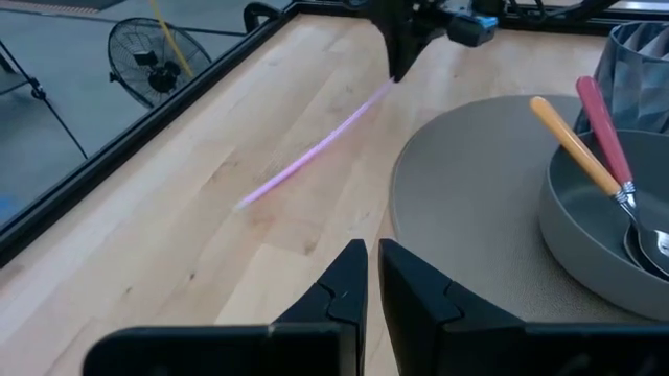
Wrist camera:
Hey, is the pink straw within 50 centimeters of your fingertips right now?
yes
How far should the end effector advance along its axis to be level with the yellow handle at (547, 114), in centimeters? Tell me briefly.
Approx. 18.3 centimeters.
left or right to line up w/ the pink handle at (589, 90)? Answer in a sentence.
For the pink handle at (589, 90), it's right.
